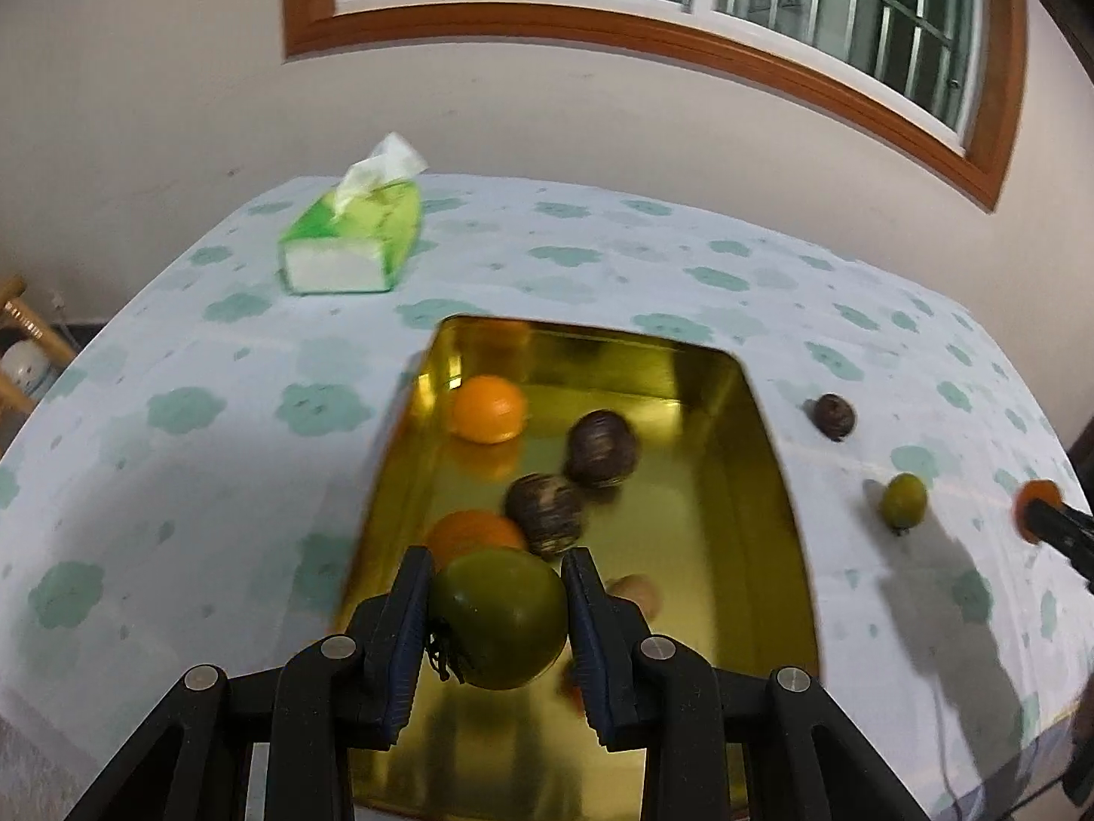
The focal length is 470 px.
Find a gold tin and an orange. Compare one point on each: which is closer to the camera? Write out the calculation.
Gold tin: at (764, 471), depth ~ 20.0 cm
Orange: at (488, 408), depth ~ 23.6 cm
Comparison: 20.0 < 23.6
Closer to the camera: gold tin
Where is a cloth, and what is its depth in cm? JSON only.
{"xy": [176, 471], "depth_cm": 23.2}
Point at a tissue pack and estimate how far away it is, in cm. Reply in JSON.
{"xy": [353, 243], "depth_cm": 32.6}
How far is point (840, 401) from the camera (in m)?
0.27
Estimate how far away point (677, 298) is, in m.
0.37
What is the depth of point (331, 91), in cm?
65.5
